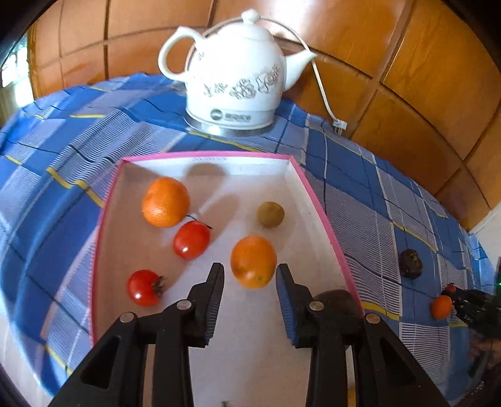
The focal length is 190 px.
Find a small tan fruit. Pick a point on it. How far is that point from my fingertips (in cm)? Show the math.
Where the fingertips would meet: pixel (248, 268), depth ≈ 13.1 cm
Small tan fruit: pixel (270, 212), depth ≈ 16.8 cm
Ahead = object depth - fingertip depth = 16.8 - 13.1 = 3.7 cm
Right of the fingertips ≈ 1.9 cm
Down from the fingertips ≈ -4.0 cm
Straight-line distance = sqrt(ahead^2 + right^2 + down^2) = sqrt(3.7^2 + 1.9^2 + (-4.0)^2) = 5.8 cm
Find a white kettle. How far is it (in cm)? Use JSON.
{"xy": [237, 77], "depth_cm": 19.2}
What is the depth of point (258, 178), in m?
0.214
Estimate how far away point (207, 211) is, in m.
0.177
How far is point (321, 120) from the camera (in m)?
0.386
